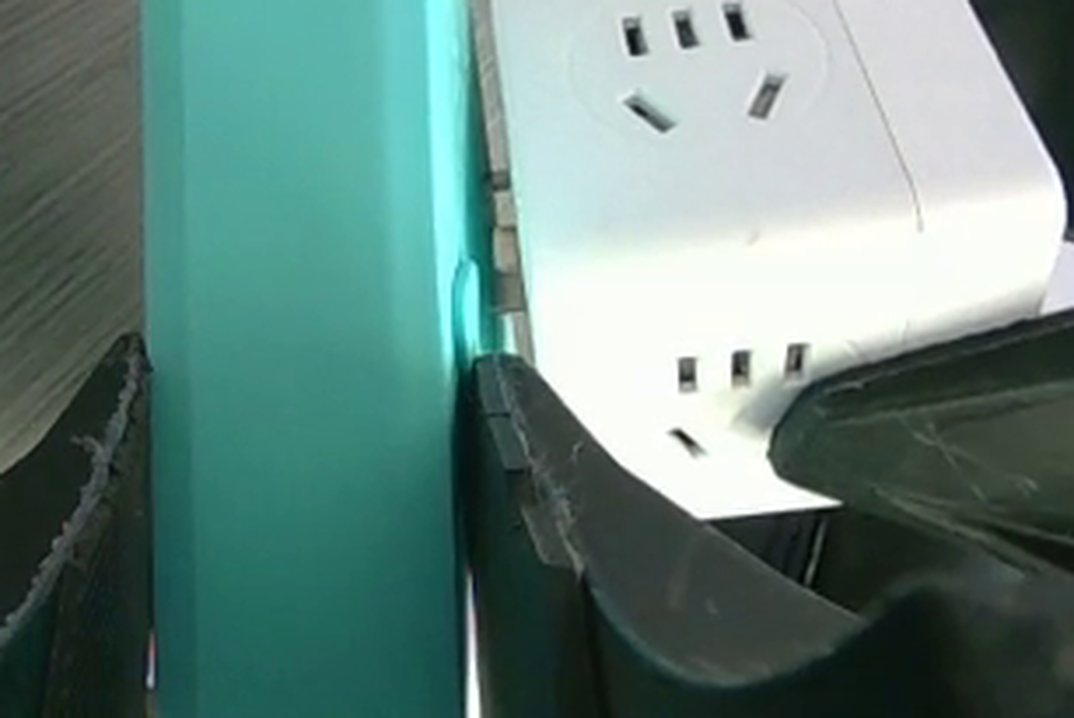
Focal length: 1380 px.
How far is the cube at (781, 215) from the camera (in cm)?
14.9
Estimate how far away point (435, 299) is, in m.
0.133
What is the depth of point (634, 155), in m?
0.158
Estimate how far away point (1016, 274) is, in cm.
15.2
